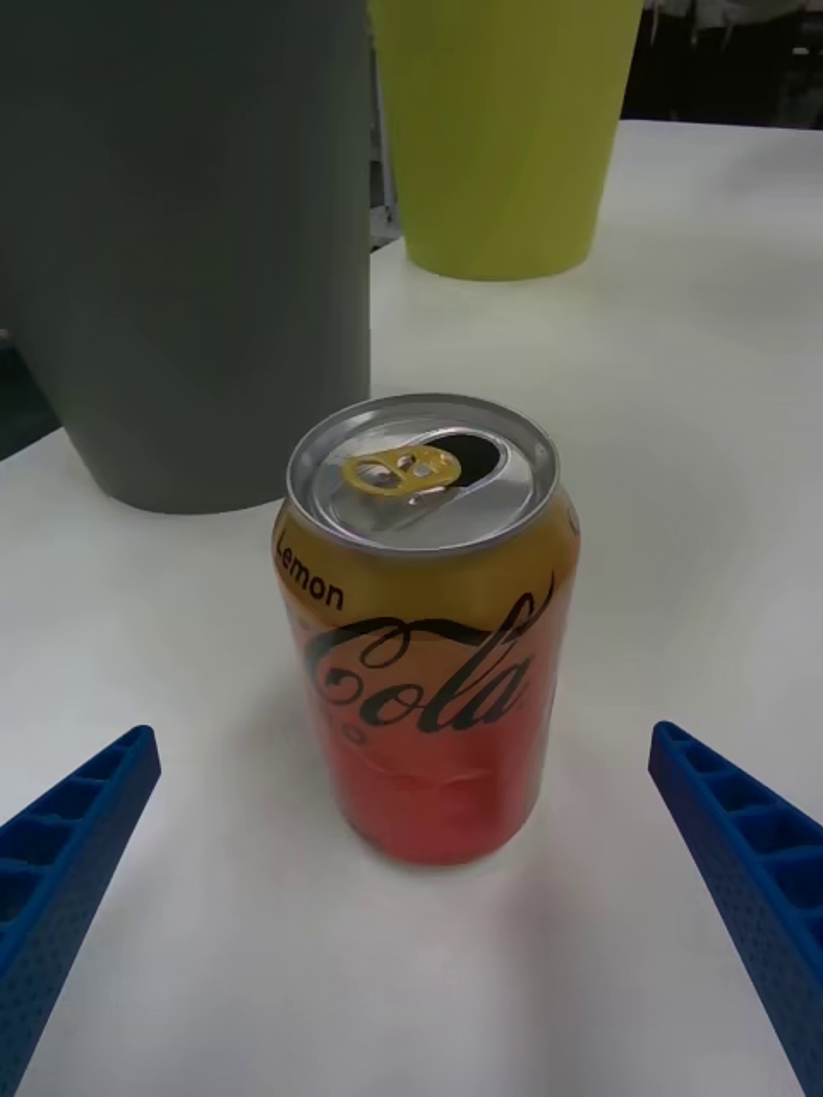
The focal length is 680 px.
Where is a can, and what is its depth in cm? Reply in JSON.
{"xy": [427, 588], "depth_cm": 12.0}
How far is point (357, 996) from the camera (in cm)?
17.7
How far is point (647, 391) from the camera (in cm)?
39.6
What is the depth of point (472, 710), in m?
0.140
